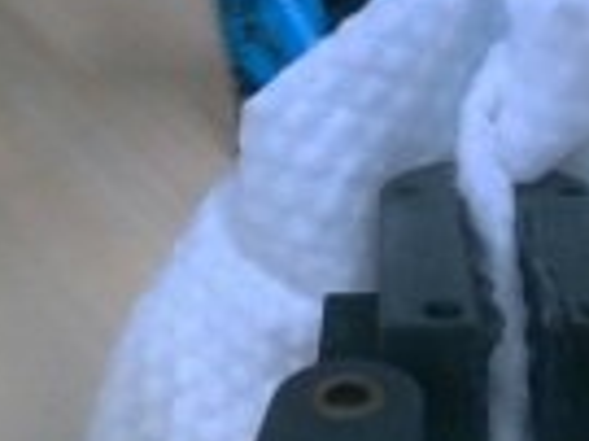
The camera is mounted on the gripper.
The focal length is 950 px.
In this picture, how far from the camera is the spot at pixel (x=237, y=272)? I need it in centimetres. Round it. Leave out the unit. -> 10
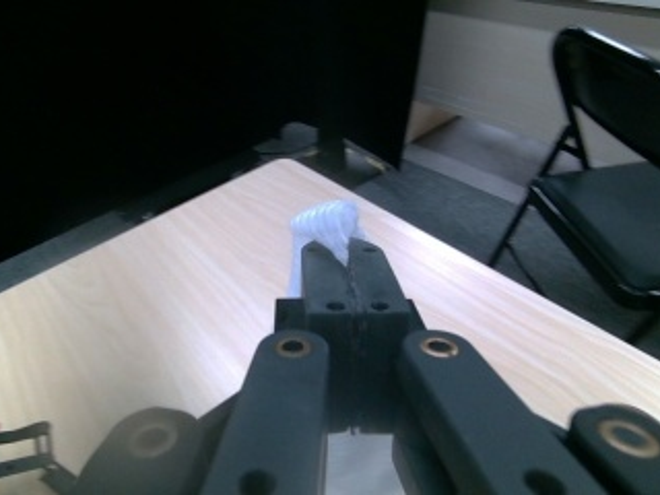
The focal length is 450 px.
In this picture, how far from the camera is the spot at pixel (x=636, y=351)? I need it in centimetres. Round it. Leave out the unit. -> 43
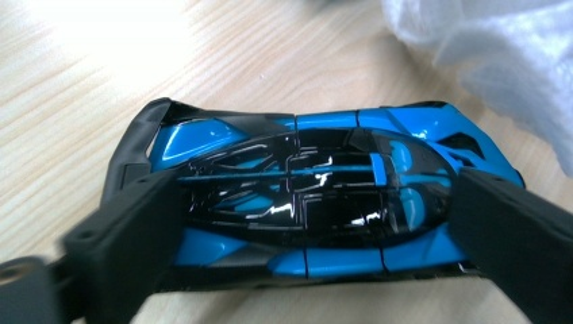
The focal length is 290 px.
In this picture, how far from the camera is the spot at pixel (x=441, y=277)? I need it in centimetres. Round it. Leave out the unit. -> 9
